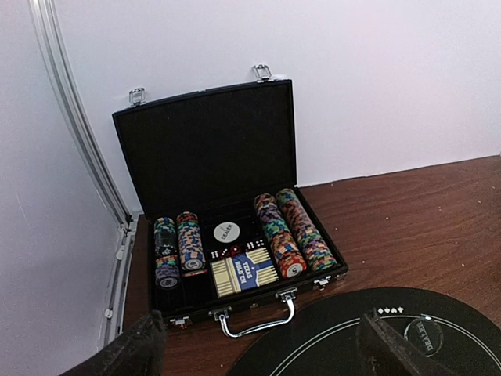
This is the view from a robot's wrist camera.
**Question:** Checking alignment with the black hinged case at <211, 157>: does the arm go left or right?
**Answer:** With respect to the fingers, the black hinged case at <211, 157> is located on the left.

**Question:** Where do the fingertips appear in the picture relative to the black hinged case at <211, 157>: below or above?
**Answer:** The fingertips appear below the black hinged case at <211, 157> in the picture.

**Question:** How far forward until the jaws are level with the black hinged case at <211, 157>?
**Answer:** The black hinged case at <211, 157> lies ahead of the gripper tips, along the gripper axis, by 14.4 inches.

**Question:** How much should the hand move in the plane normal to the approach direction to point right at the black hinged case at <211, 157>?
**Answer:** The alignment correction needed for the black hinged case at <211, 157> in gripper coordinates is 3.4 inches to the left and 1.6 inches down.

